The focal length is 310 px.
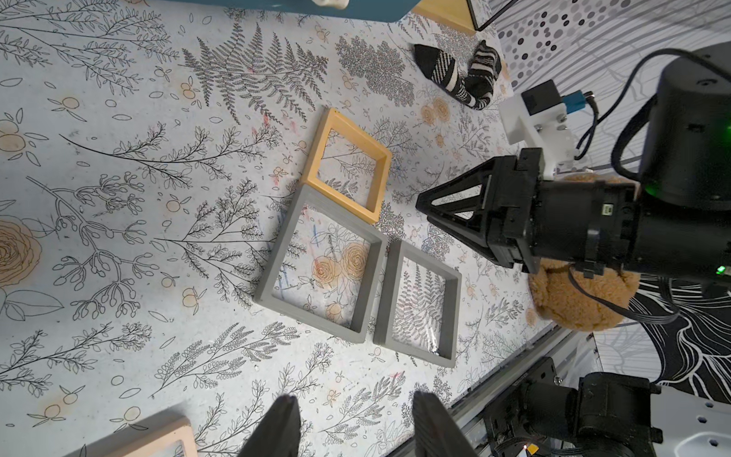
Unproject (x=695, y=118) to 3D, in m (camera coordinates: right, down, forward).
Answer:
(0.174, -0.054, 0.171)

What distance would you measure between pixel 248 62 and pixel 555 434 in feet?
1.849

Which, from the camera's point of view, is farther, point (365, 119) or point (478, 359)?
point (478, 359)

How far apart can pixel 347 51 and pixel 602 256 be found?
0.337 metres

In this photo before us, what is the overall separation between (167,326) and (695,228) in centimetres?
35.2

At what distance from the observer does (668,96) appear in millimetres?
180

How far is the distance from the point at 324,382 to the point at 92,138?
0.851ft

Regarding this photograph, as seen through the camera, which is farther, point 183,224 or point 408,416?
point 408,416

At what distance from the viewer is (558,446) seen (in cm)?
48.9

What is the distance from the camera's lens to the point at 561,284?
1.727 feet

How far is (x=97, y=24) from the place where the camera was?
22.5cm

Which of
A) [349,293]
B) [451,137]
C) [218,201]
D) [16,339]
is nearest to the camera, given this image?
[16,339]

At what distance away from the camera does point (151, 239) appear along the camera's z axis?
0.719 ft

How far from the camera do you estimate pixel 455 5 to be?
22.79 inches

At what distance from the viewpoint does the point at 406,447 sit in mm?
321

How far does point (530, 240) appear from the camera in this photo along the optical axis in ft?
0.802

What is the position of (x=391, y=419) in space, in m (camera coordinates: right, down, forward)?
(0.027, 0.186, 0.317)

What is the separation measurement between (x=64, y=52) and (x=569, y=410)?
24.62 inches

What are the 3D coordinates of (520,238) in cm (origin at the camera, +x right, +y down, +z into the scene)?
(11.5, 0.8, 23.3)

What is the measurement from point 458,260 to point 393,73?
0.263m

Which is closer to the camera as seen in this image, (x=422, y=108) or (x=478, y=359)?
(x=478, y=359)

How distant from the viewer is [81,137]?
0.206 metres

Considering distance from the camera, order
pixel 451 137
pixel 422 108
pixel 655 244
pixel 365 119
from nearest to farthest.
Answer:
pixel 655 244 < pixel 365 119 < pixel 422 108 < pixel 451 137
